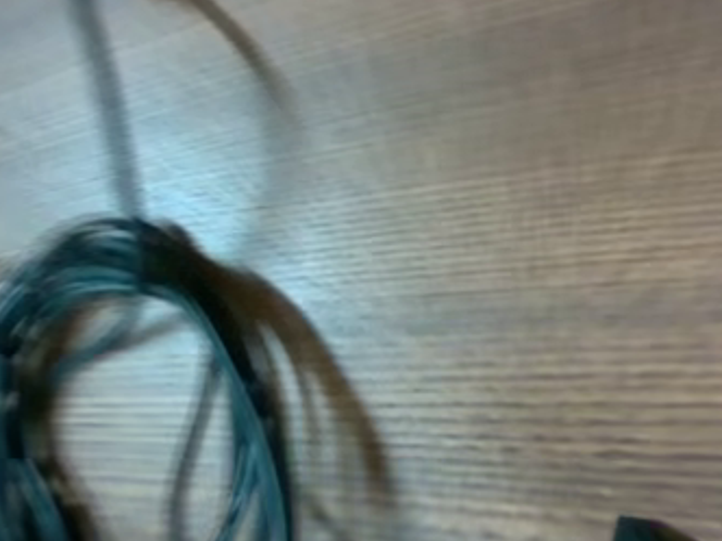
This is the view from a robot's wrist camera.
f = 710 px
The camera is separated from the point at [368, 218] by 0.17 meters.
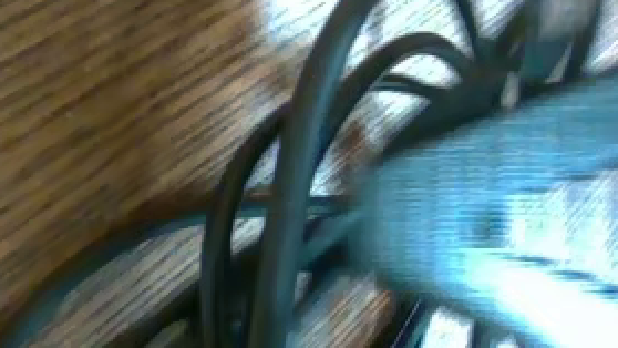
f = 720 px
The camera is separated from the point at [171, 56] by 0.13 meters.
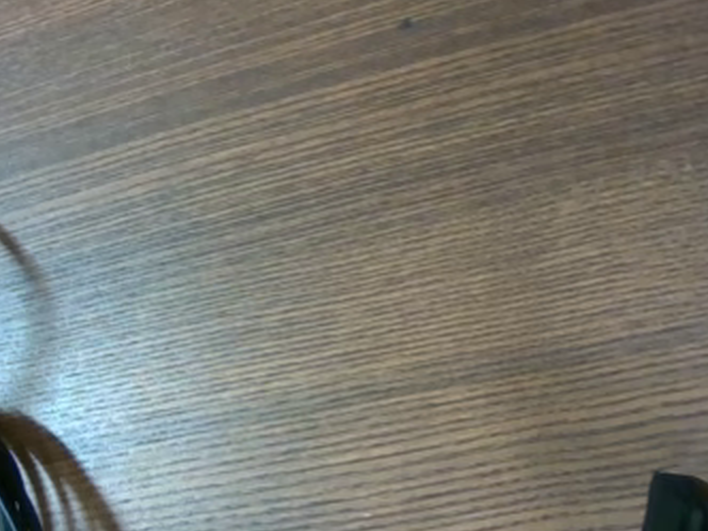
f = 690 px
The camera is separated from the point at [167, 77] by 0.24 meters.
